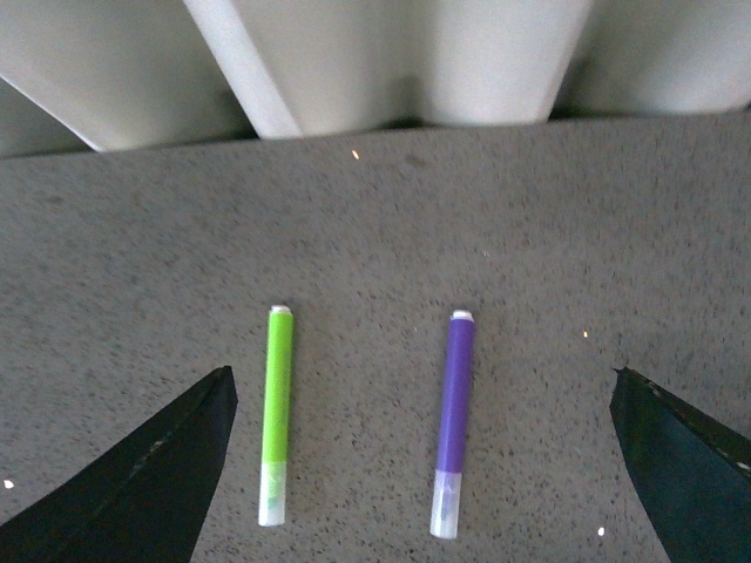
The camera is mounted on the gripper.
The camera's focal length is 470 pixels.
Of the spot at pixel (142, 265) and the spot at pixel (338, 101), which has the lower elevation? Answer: spot at pixel (142, 265)
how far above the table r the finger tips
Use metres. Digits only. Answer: 0.196
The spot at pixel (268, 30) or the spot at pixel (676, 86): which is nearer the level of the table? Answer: spot at pixel (676, 86)
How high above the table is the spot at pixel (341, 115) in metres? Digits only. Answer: 0.015
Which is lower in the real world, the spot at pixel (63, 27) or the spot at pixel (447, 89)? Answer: spot at pixel (447, 89)
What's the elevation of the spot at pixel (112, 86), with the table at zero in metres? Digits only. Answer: 0.056
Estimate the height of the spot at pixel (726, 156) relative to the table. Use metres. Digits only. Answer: 0.000
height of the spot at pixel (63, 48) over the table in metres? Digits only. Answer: 0.096
